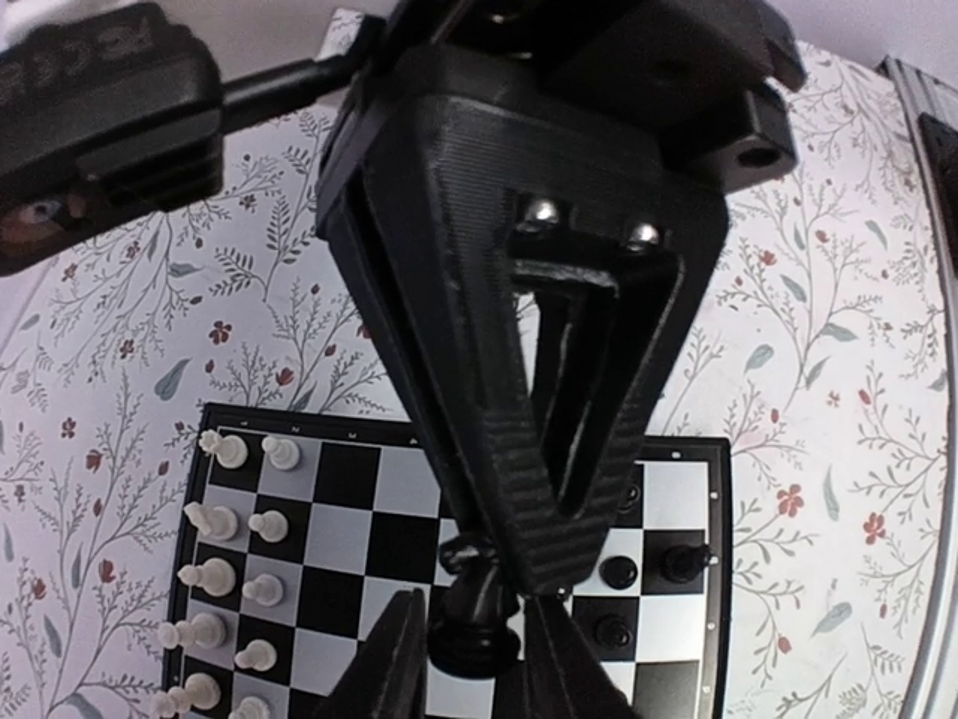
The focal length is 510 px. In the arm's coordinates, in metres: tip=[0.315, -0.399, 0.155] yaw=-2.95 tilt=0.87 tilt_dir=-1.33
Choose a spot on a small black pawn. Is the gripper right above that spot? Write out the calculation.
Small black pawn: at (683, 562)
Spot straight below the gripper: (476, 610)
Error right in the image ~ 0.086 m
Error up in the image ~ 0.007 m
Image right, in the arm's axes = (cos(yaw), sin(yaw)) = (cos(-2.95), sin(-2.95)) = (-0.982, -0.190)
Image up, in the arm's axes = (-sin(yaw), cos(yaw)) = (0.190, -0.982)
Move = error right * image right + error up * image up = 0.086 * (-0.982, -0.190) + 0.007 * (0.190, -0.982) = (-0.083, -0.023) m
Target = tip + move = (0.315, -0.399) + (-0.083, -0.023) = (0.232, -0.422) m
Length of the move = sqrt((-0.083)**2 + (-0.023)**2) = 0.086 m
Lined up (within 0.02 m)? 0.086 >= 0.02, so no
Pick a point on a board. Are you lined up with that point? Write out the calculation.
Board: at (361, 502)
Spot straight below the gripper: (476, 610)
Error right in the image ~ -0.064 m
Error up in the image ~ 0.039 m
Image right, in the arm's axes = (cos(yaw), sin(yaw)) = (cos(-2.95), sin(-2.95)) = (-0.982, -0.190)
Image up, in the arm's axes = (-sin(yaw), cos(yaw)) = (0.190, -0.982)
Move = error right * image right + error up * image up = -0.064 * (-0.982, -0.190) + 0.039 * (0.190, -0.982) = (0.070, -0.026) m
Target = tip + move = (0.315, -0.399) + (0.070, -0.026) = (0.385, -0.425) m
Length of the move = sqrt(0.070**2 + (-0.026)**2) = 0.075 m
Lined up (within 0.02 m)? 0.075 >= 0.02, so no
